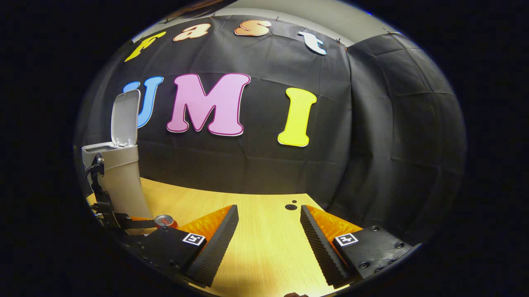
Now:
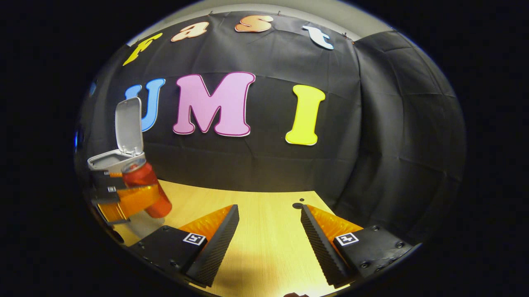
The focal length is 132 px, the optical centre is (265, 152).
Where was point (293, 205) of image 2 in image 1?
[286, 207]
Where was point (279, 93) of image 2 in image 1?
[273, 95]
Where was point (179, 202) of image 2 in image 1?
[169, 203]
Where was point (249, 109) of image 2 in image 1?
[242, 109]
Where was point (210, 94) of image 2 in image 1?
[206, 93]
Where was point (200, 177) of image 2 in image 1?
[191, 178]
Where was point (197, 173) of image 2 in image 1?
[188, 174]
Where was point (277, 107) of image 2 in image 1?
[270, 108]
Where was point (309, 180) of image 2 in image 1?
[301, 182]
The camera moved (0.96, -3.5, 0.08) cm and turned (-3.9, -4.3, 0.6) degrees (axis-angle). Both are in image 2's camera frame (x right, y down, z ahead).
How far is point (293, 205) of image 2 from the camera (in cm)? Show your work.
Match in image 1: (286, 207)
Lens distortion: too large to triangulate
Depth by eye ≈ 56.5 cm
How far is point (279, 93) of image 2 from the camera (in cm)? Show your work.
Match in image 1: (273, 95)
Lens distortion: too large to triangulate
Depth by eye ≈ 47.3 cm
